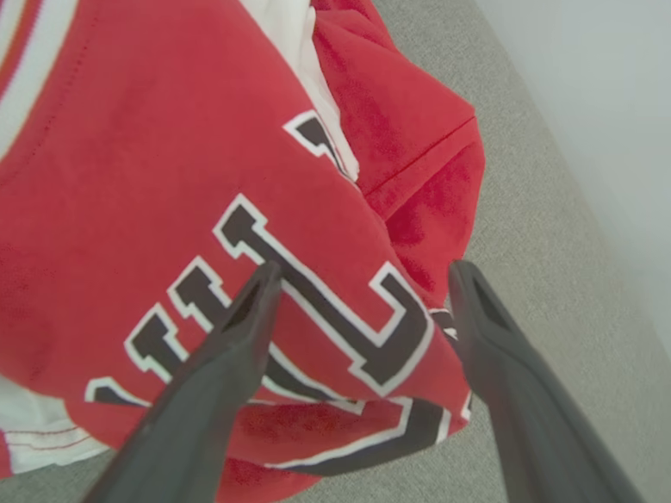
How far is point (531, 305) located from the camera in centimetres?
28.6

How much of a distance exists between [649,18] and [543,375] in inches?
15.85

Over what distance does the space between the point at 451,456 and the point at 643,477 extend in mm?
233

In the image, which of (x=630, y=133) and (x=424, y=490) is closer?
(x=424, y=490)

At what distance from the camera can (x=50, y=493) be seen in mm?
157

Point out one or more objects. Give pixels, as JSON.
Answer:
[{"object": "jersey", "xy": [94, 192]}]

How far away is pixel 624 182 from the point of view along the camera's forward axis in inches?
16.80

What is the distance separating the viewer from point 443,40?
0.300 m

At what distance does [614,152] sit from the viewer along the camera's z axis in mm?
414

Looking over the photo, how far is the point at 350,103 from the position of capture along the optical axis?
0.690 feet

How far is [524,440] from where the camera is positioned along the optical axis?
0.064m

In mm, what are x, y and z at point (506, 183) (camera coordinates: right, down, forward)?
(126, -51, 300)

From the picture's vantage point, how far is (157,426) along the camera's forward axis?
2.55 inches

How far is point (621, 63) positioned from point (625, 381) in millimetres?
287

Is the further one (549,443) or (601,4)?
(601,4)

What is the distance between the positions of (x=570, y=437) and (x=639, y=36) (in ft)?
1.367

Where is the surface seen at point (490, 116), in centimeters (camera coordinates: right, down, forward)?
(11.6, -10.1, 30.6)

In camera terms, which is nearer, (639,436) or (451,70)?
(451,70)
